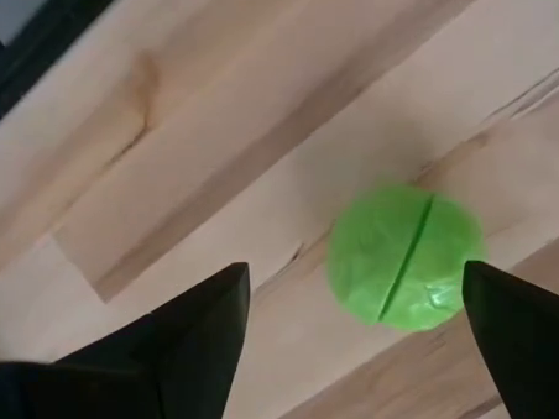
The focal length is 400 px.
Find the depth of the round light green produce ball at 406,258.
115mm

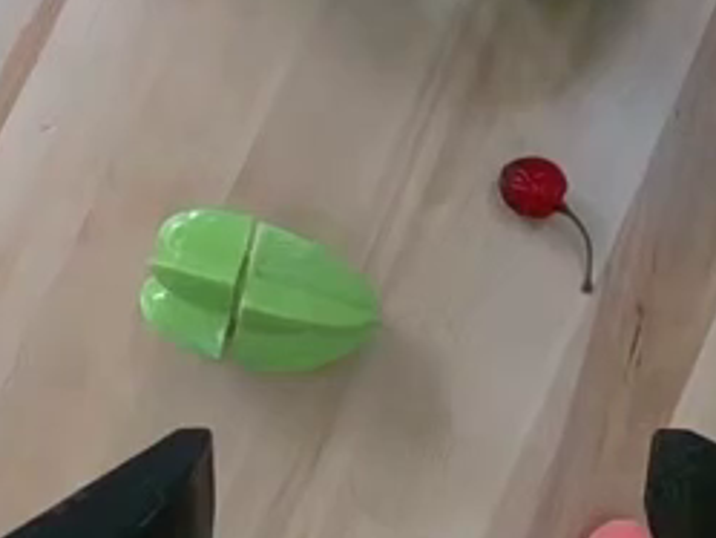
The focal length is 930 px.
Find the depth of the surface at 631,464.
325mm

